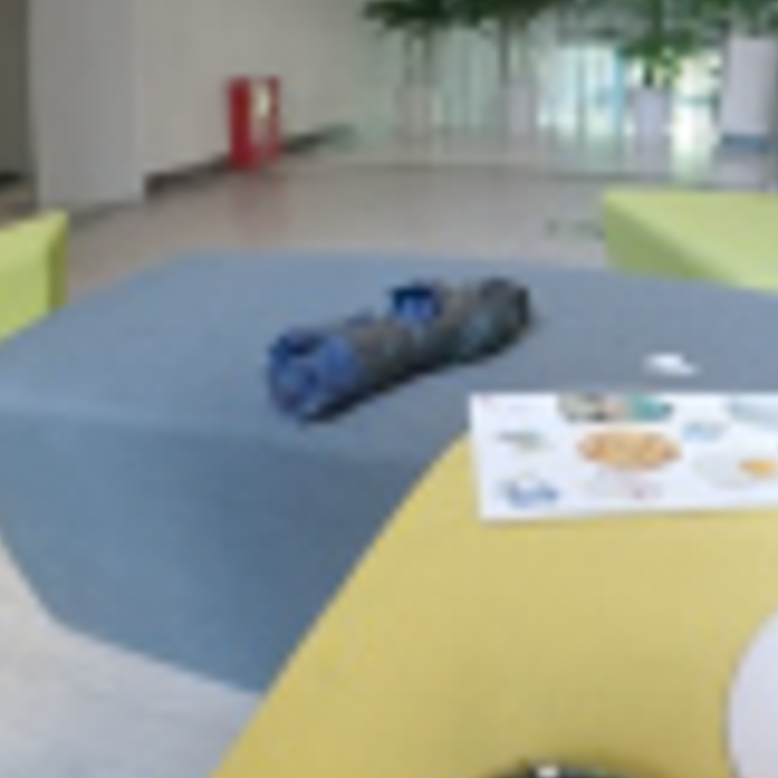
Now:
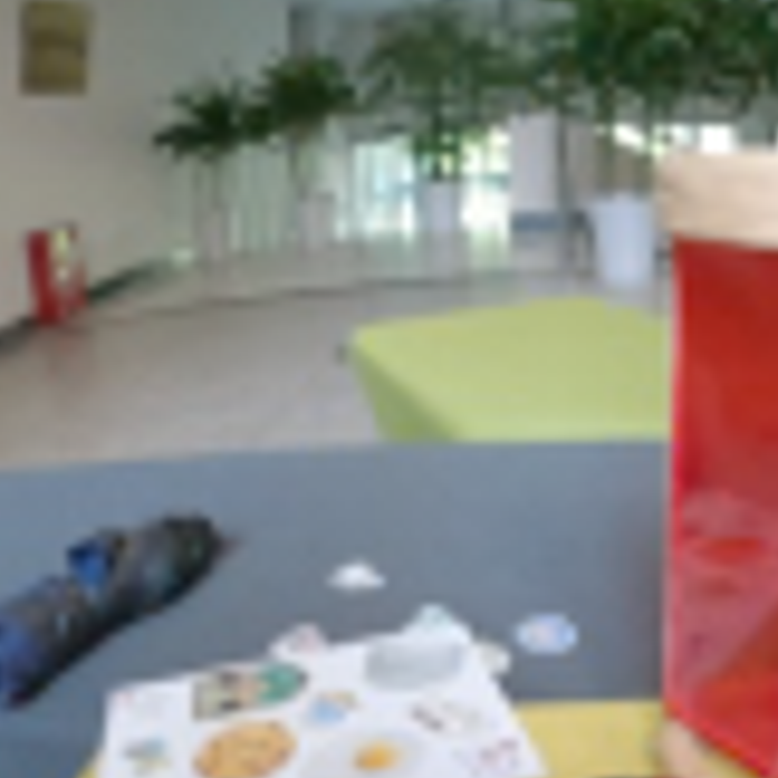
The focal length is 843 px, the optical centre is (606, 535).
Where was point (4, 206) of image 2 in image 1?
[209, 52]
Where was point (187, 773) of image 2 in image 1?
[573, 455]
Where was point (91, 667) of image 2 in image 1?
[405, 397]
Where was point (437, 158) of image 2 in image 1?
[650, 67]
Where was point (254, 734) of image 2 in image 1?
[634, 438]
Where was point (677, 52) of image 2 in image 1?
out of view
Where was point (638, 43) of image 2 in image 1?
out of view
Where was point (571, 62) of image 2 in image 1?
out of view
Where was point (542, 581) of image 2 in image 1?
out of view
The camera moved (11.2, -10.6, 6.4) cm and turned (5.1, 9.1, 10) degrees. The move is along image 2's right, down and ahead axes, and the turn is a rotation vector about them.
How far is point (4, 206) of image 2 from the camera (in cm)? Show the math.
Match in image 1: (209, 52)
Lens distortion: too large to triangulate
Estimated depth ~ 381.8 cm
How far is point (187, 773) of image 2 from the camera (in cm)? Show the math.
Match in image 1: (573, 455)
Lens distortion: too large to triangulate
Estimated depth ~ 35.1 cm
